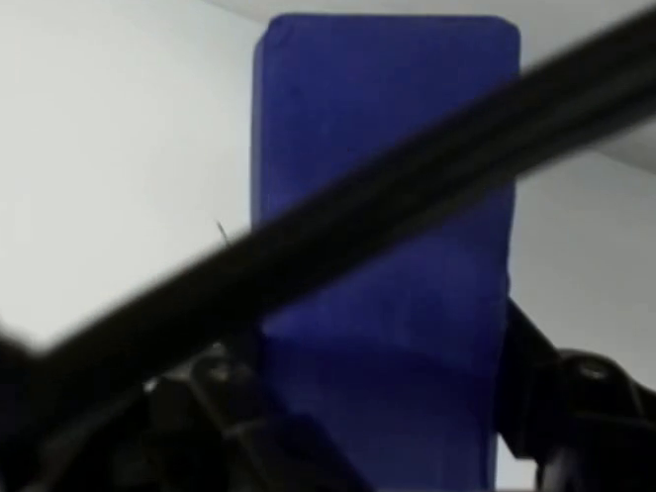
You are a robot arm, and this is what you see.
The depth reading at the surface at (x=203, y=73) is 51 centimeters.
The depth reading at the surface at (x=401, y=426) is 15 centimeters.
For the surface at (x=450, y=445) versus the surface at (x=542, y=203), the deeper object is the surface at (x=542, y=203).
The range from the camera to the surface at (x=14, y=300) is 47 centimeters.
